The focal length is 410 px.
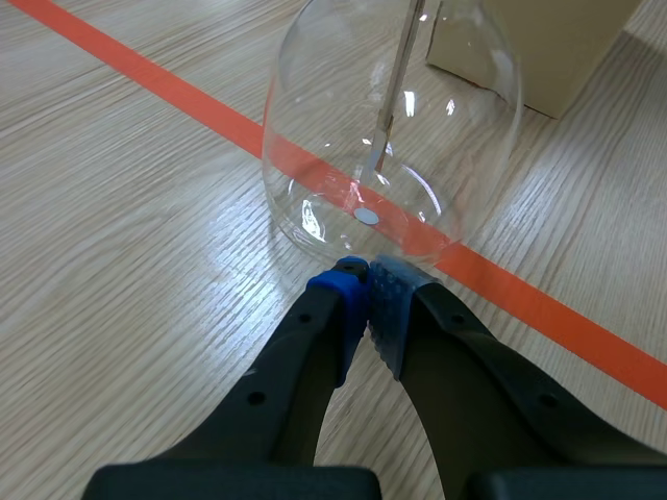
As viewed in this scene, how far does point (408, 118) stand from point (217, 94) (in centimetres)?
11.1

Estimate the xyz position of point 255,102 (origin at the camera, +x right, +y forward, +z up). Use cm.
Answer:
(-4.7, 23.5, 9.0)

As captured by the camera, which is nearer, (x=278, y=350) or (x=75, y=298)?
(x=278, y=350)

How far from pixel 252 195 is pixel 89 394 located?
0.105 m

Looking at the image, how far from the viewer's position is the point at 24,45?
0.244 metres

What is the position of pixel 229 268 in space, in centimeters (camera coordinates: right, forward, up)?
(-4.5, 17.1, -0.4)

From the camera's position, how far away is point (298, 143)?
0.214 m

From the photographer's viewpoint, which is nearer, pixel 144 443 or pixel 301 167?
pixel 144 443

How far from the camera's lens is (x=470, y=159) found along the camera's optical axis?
0.738ft

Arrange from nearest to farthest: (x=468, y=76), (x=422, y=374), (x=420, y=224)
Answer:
(x=422, y=374) < (x=420, y=224) < (x=468, y=76)

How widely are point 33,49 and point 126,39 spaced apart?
5.2 centimetres

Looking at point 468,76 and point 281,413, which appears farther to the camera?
point 468,76

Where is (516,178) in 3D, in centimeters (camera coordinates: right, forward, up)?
(9.8, 22.3, 4.4)

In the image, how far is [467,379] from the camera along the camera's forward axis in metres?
0.080

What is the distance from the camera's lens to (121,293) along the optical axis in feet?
0.526

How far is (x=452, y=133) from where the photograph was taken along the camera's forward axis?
23.5 centimetres

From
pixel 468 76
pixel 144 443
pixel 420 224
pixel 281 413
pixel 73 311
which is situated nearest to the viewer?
pixel 281 413

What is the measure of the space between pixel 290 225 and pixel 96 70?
0.533 ft

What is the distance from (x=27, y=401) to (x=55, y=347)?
0.063 feet

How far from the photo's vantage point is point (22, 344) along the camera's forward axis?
0.145 meters

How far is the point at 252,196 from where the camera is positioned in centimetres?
19.5

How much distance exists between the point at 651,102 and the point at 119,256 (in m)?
0.343

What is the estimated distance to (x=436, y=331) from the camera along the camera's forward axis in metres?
0.091
